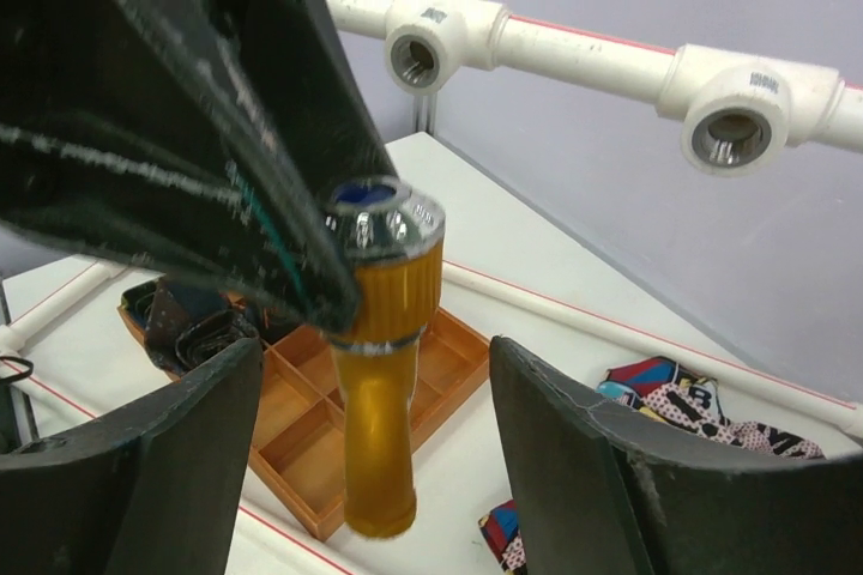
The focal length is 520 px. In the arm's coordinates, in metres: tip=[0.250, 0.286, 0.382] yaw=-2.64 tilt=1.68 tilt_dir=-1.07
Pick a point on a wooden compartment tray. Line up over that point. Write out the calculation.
Wooden compartment tray: pixel (295, 454)
Where the gripper would land: (374, 347)
Gap right in the image ~ -0.079 m
Gap up in the image ~ 0.153 m, ignoring height (the point only appears below the landing spot because of the viewpoint)
Image right, in the arm's axes = (cos(yaw), sin(yaw)) = (cos(-2.64), sin(-2.64)) = (-0.877, -0.481)
Image up, in the arm's axes = (-sin(yaw), cos(yaw)) = (0.481, -0.877)
Move = gap right * image right + gap up * image up = -0.079 * (-0.877, -0.481) + 0.153 * (0.481, -0.877) = (0.143, -0.096) m
Target = tip + move = (0.250, 0.286) + (0.143, -0.096) = (0.393, 0.190) m
Length of the move = sqrt(0.143**2 + (-0.096)**2) = 0.172 m
Lined up before moving (within 0.02 m)? 0.172 >= 0.02, so no
